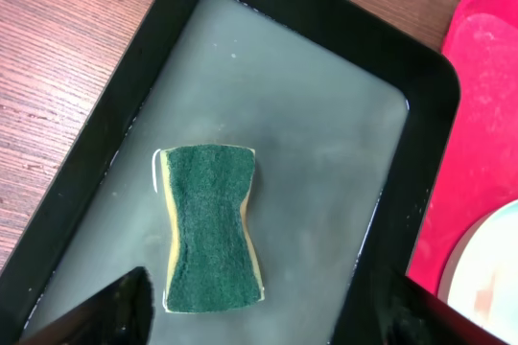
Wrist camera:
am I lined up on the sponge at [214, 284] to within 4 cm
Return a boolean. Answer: false
